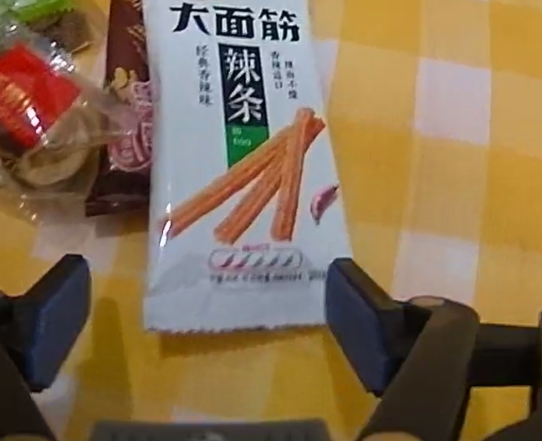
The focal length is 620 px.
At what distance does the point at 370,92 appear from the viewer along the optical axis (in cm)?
20.5

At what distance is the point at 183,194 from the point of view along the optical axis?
17.2 cm

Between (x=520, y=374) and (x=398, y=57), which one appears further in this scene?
(x=398, y=57)

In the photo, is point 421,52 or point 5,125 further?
point 421,52

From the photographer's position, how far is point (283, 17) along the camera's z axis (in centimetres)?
20.1

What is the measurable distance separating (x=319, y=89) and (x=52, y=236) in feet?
0.316

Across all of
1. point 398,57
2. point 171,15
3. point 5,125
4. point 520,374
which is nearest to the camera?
point 520,374

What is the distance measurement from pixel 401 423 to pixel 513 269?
0.450ft

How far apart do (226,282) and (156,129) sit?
48 mm

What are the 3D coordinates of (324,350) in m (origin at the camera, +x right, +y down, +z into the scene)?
(0.016, 0.038, 0.181)

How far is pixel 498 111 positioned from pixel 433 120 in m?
0.025

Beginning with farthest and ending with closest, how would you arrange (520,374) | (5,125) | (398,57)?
(398,57) → (5,125) → (520,374)

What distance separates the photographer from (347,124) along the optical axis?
0.202 m

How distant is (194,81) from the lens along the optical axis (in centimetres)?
18.2

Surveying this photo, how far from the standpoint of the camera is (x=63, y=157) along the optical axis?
6.68 inches

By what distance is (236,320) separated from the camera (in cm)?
16.8

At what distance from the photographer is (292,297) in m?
0.174

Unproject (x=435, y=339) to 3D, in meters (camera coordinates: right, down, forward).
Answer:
(0.024, 0.018, 0.088)

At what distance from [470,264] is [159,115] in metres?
0.105

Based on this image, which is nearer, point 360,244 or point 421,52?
point 360,244

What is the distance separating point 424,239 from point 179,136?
0.266 ft

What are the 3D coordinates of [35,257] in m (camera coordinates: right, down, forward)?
(-0.073, 0.013, 0.187)

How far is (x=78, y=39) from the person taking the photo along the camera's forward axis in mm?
206
